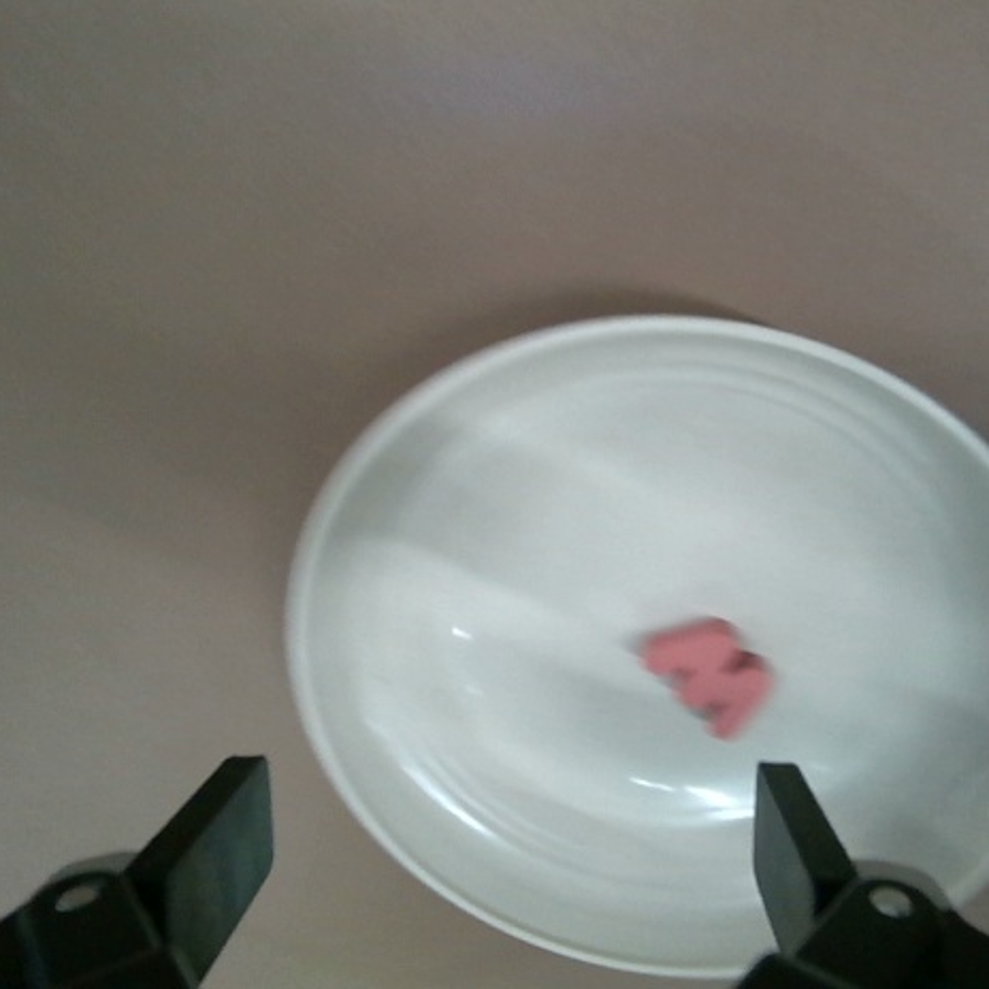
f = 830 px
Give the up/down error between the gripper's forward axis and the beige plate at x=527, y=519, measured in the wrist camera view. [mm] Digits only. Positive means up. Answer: 43
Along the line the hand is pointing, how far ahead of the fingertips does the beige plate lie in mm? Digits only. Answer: 60
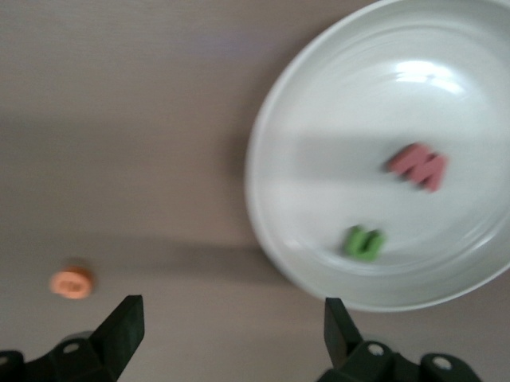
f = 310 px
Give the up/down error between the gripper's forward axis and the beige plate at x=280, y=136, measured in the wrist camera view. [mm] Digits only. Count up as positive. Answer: 90
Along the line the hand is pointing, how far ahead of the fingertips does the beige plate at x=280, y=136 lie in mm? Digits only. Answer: 35
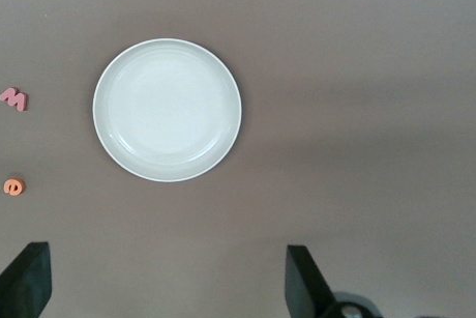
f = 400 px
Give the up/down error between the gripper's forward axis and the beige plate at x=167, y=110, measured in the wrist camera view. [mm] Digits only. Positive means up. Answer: 11
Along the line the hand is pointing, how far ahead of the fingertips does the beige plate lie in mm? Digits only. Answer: 396
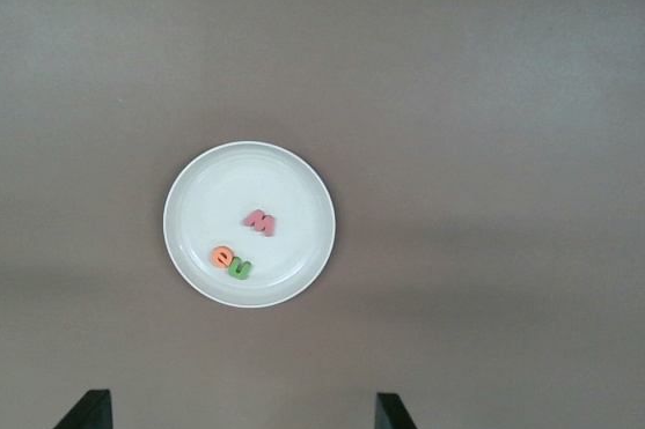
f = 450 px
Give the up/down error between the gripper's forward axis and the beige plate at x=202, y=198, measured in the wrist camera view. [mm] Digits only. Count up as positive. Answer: 66
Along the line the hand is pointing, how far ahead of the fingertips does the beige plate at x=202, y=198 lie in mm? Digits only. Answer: 373
